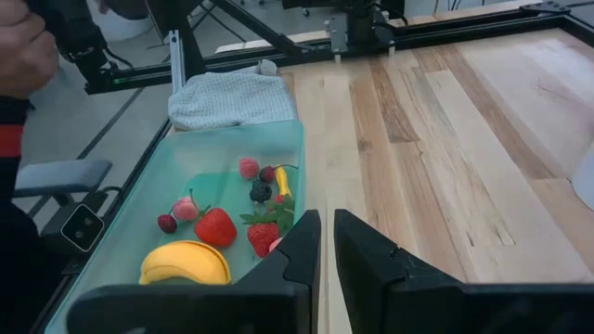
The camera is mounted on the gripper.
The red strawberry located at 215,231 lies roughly 23.6 cm from the fingertips.
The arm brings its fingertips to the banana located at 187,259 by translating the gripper 11.9 cm to the left, 13.0 cm down and 14.6 cm forward.
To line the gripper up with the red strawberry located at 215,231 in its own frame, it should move 9.8 cm to the left and 11.9 cm down.
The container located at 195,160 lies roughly 34.6 cm from the fingertips.
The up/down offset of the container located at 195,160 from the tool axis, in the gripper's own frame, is 8.2 cm down.
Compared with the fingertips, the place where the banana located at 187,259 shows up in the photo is lower.
